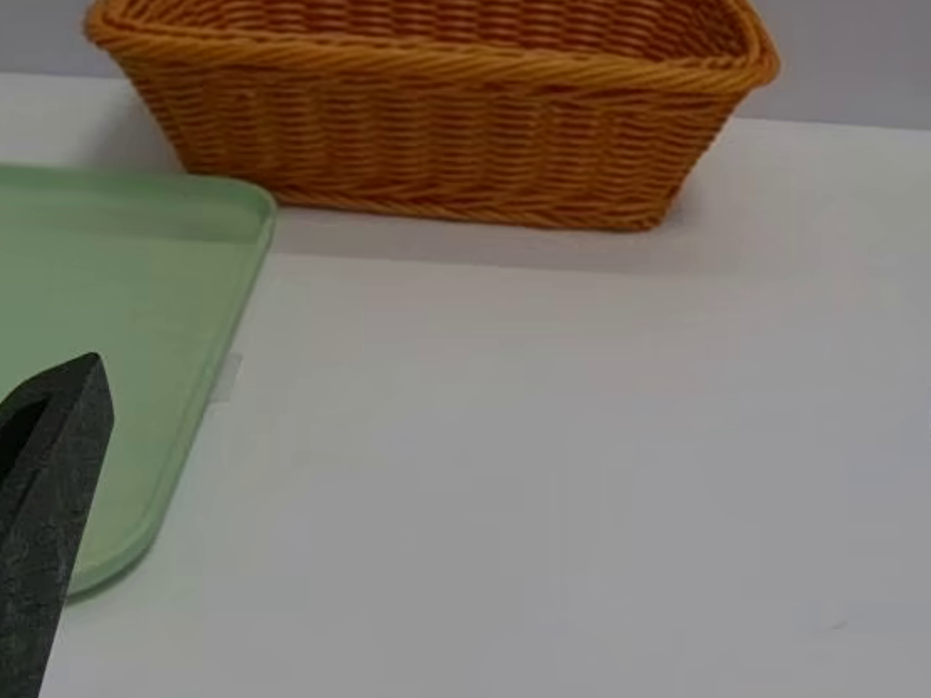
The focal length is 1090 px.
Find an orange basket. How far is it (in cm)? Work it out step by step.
Pixel: (433, 76)
Edge pixels: (115, 60), (743, 98)
Size in pixels = √((743 − 115)² + (98 − 60)²) = 629 px
Physical size ≈ 25.8 cm
Distance = focal length × physical size ÷ size in pixels = 1090 × 25.8 ÷ 629 = 44.7 cm
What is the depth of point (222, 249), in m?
0.468
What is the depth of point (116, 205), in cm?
49.5
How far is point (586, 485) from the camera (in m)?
0.352
